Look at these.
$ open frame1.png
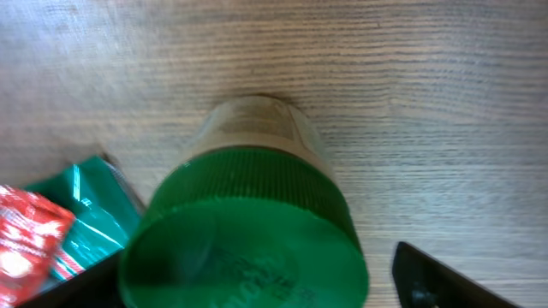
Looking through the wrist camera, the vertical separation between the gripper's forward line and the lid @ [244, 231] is 2.9 cm up.
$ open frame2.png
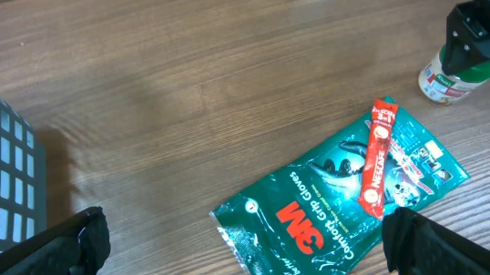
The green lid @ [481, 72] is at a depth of 34.0 cm.
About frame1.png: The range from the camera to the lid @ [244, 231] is 6.2 cm.
